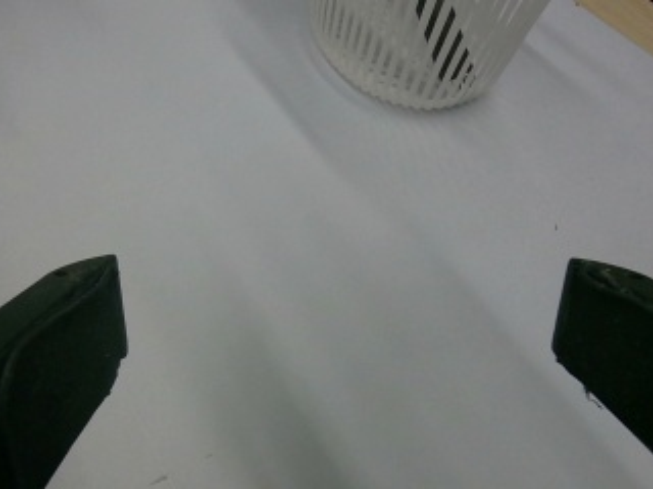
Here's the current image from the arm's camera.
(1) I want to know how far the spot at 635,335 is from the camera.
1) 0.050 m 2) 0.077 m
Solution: 2) 0.077 m
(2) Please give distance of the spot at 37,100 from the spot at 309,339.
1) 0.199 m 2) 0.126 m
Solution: 1) 0.199 m
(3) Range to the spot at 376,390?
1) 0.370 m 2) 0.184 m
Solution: 2) 0.184 m
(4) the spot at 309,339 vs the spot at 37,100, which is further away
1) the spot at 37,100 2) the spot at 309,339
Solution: 1) the spot at 37,100
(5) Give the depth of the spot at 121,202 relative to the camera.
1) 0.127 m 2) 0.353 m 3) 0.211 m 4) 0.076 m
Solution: 3) 0.211 m
